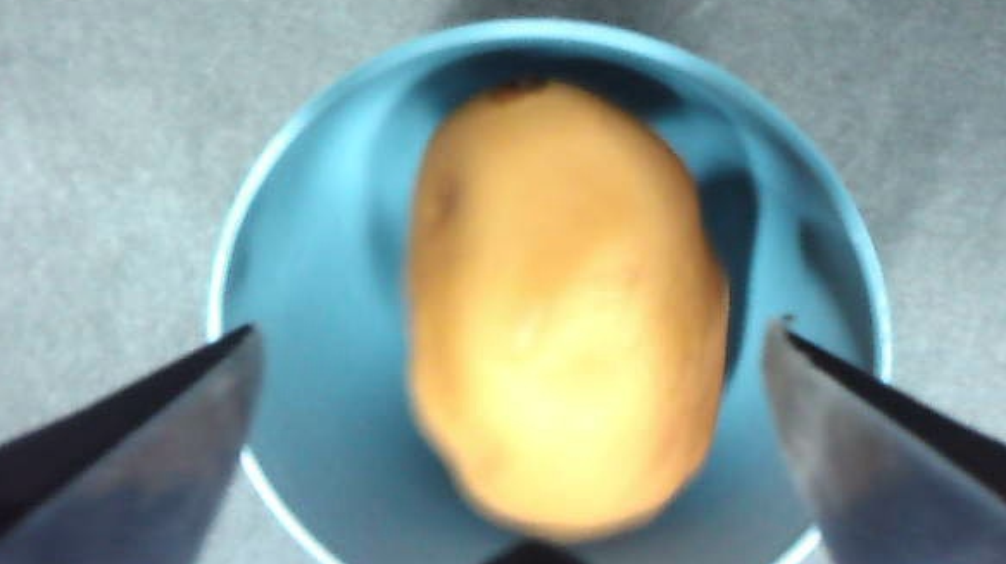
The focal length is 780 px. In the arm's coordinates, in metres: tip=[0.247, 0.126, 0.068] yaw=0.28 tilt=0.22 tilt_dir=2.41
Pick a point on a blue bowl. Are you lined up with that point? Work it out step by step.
Blue bowl: at (309, 259)
Going straight down, the gripper lands at: (523, 342)
Error right in the picture ≈ -0.048 m
Error up in the picture ≈ 0.006 m
Picture right, in the arm's axes = (cos(yaw), sin(yaw)) = (cos(0.28), sin(0.28)) = (0.961, 0.276)
Picture up, in the arm's axes = (-sin(yaw), cos(yaw)) = (-0.276, 0.961)
Move = error right × picture right + error up × picture up = -0.048 × (0.961, 0.276) + 0.006 × (-0.276, 0.961) = (-0.048, -0.007) m
Target = tip + move = (0.247, 0.126) + (-0.048, -0.007) = (0.199, 0.119) m
Distance to move = √((-0.048)² + (-0.007)²) = 0.049 m
Lined up (within 0.02 m)? 0.049 ≥ 0.02, so no
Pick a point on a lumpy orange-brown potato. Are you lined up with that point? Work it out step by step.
Lumpy orange-brown potato: at (570, 290)
Going straight down, the gripper lands at: (523, 342)
Error right in the picture ≈ 0.007 m
Error up in the picture ≈ 0.010 m
Picture right, in the arm's axes = (cos(yaw), sin(yaw)) = (cos(0.28), sin(0.28)) = (0.961, 0.276)
Picture up, in the arm's axes = (-sin(yaw), cos(yaw)) = (-0.276, 0.961)
Move = error right × picture right + error up × picture up = 0.007 × (0.961, 0.276) + 0.010 × (-0.276, 0.961) = (0.004, 0.012) m
Target = tip + move = (0.247, 0.126) + (0.004, 0.012) = (0.251, 0.138) m
Distance to move = √(0.004² + 0.012²) = 0.013 m
Lined up (within 0.02 m)? 0.013 < 0.02, so yes
